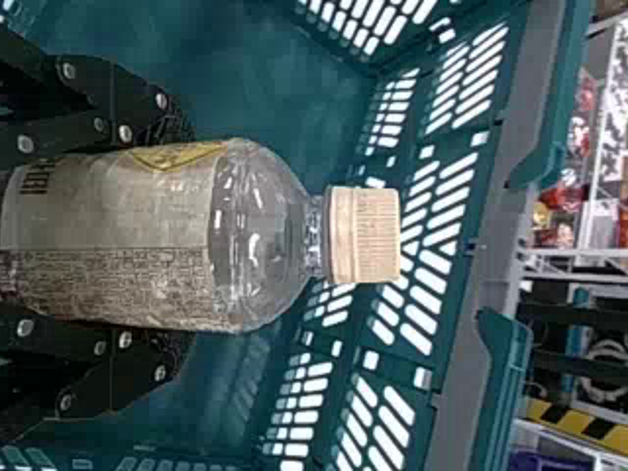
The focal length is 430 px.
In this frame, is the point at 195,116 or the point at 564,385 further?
the point at 564,385

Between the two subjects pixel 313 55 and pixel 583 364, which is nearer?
pixel 313 55

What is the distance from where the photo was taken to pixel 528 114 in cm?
25.9

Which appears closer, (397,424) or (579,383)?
(397,424)

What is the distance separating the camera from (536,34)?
0.914ft

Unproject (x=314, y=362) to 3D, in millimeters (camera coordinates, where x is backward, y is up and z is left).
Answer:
(-368, -109, -2)

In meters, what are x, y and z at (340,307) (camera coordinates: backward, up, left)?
(-0.366, -0.061, -0.024)

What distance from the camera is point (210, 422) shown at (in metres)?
0.384

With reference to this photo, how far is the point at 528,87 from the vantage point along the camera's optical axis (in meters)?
0.267

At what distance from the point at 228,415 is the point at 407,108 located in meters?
0.325

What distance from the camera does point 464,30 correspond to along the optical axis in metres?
0.360

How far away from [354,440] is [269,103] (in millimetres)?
309

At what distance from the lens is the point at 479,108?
1.001 feet

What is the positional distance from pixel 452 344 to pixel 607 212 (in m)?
1.514

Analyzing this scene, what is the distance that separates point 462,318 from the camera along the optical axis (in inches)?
9.72

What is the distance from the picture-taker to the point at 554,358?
145.3 centimetres

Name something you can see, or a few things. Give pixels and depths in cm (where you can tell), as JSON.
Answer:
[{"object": "clear plastic bottle", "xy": [258, 236]}, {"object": "dark teal plastic basket", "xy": [224, 59], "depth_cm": 40.3}, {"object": "ribbed beige cap", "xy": [366, 236]}, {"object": "white wire rack", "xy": [615, 256]}]

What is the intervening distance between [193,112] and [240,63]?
0.228ft
